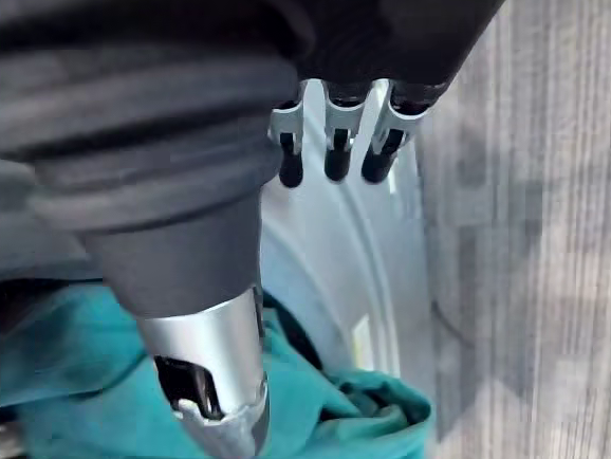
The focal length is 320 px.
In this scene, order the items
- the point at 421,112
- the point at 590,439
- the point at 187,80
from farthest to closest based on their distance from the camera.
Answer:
the point at 590,439 → the point at 421,112 → the point at 187,80

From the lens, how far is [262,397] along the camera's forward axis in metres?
0.071

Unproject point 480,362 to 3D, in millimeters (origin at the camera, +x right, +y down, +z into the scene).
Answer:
(238, 181, 432)

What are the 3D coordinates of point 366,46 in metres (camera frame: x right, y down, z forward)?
(0.012, -0.038, 0.069)

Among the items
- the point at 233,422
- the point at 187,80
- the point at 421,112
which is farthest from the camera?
the point at 421,112

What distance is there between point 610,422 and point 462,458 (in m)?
0.203

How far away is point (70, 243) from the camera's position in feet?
0.303

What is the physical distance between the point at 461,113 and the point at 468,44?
1.119 ft

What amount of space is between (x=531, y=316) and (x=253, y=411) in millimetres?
435

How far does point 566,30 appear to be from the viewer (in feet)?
1.056

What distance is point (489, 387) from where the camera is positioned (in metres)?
0.433

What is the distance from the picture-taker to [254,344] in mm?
66

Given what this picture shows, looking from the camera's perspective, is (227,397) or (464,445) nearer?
(227,397)

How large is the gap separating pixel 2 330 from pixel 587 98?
0.463 metres

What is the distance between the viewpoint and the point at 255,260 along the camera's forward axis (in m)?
0.063

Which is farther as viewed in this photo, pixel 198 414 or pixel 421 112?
pixel 421 112

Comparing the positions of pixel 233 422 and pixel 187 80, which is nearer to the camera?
pixel 187 80

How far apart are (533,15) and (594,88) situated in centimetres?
9.4

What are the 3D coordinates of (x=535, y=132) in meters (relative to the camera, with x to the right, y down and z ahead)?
(0.243, -0.102, 0.351)

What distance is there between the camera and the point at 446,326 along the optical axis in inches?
17.47

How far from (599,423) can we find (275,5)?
555 millimetres

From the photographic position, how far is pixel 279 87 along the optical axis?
5.7 cm

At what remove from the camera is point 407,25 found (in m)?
0.066
